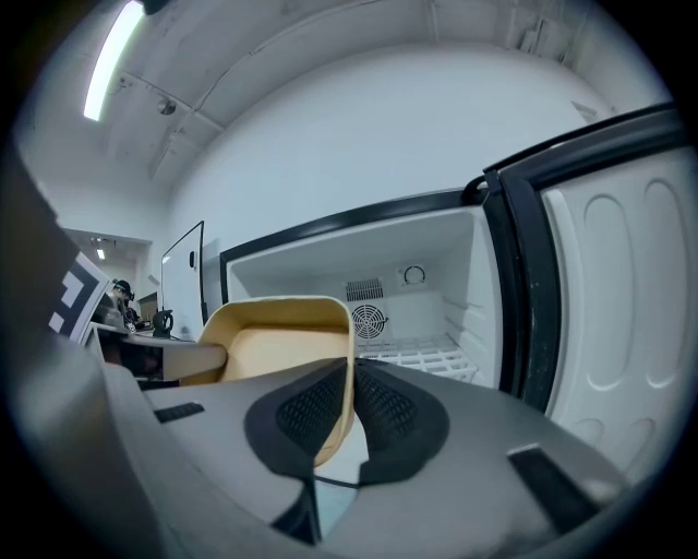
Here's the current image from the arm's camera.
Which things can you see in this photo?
A gripper holding a tan bin, an open fridge or freezer, a whiteboard, a ceiling light, a black-and-white marker and a person in the background.
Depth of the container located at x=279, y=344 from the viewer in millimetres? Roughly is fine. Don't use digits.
one hundred fifty millimetres
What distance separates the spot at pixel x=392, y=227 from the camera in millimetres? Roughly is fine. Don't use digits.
one hundred seventy-eight millimetres
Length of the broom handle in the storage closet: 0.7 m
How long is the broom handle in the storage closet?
The broom handle in the storage closet is 0.7 m long.
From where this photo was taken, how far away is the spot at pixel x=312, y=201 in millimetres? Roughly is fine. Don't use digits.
seven hundred sixty millimetres
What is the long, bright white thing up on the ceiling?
A tube-style ceiling light
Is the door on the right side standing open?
Yes, it's open.
